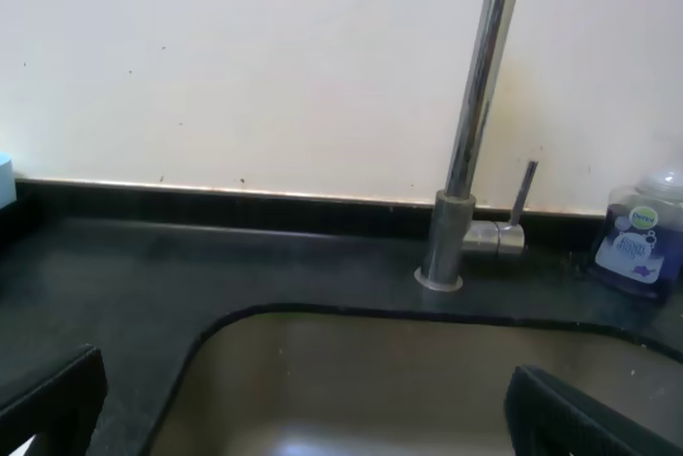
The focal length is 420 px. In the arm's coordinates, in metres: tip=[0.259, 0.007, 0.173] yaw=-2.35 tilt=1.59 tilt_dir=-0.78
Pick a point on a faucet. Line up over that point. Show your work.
Faucet: pixel (467, 151)
Going straight down, the gripper lands: below the picture
Offset right in the picture ≈ 0.137 m
Offset up in the picture ≈ 0.290 m
Picture right, in the arm's axes = (cos(yaw), sin(yaw)) = (cos(-2.35), sin(-2.35)) = (-0.703, -0.711)
Picture up, in the arm's axes = (-sin(yaw), cos(yaw)) = (0.711, -0.703)
Move = offset right × picture right + offset up × picture up = 0.137 × (-0.703, -0.711) + 0.290 × (0.711, -0.703) = (0.110, -0.301) m
New position = tip + move = (0.259, 0.007) + (0.110, -0.301) = (0.369, -0.294) m
Distance to move = √(0.110² + (-0.301)²) = 0.320 m
Lined up before the move (within 0.02 m)? 0.320 ≥ 0.02, so no
